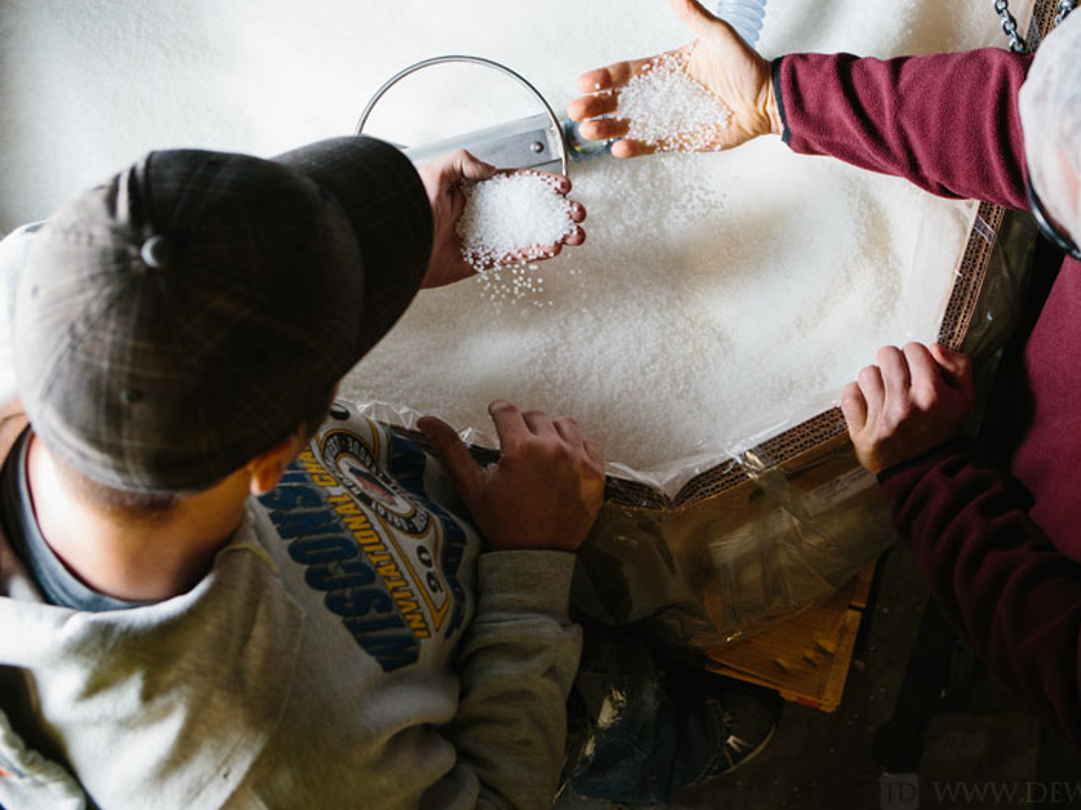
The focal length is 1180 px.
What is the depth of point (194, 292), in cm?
67.3
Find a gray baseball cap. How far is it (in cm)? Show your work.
Pixel: (212, 303)
Endpoints: (28, 414), (419, 183)
Apparent span = √((419 − 28)² + (414 − 183)²) = 454 px
True span ≈ 26.5 cm
Distance = focal length × true span / apparent span = 1180 × 26.5 / 454 = 68.9 cm
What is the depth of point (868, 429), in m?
1.05
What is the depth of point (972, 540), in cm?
99.3
